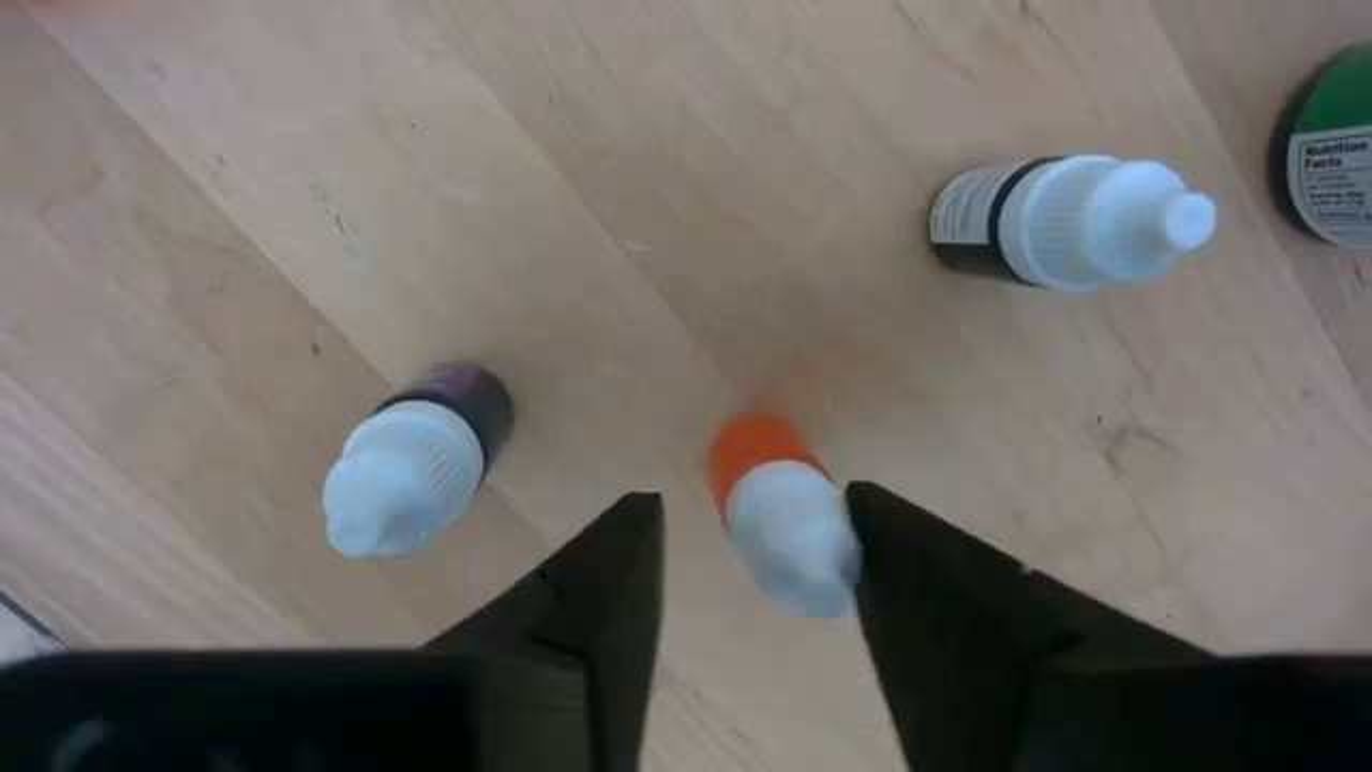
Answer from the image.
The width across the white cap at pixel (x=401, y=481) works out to 23 mm.
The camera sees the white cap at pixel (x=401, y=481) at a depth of 91 mm.
